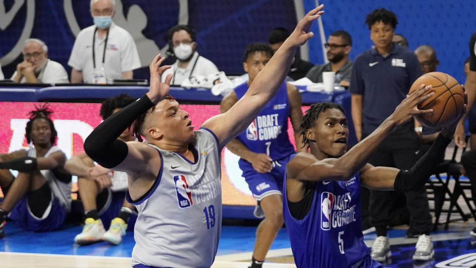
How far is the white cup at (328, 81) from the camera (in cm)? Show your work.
Endpoints: (328, 71), (328, 92)
True size ~ 21.7 cm
Size in the image = 92 - 71 = 21 px
Focal length ~ 1550 px
Distance = focal length * true size / size in the image = 1550 * 21.7 / 21 = 1601.7 cm
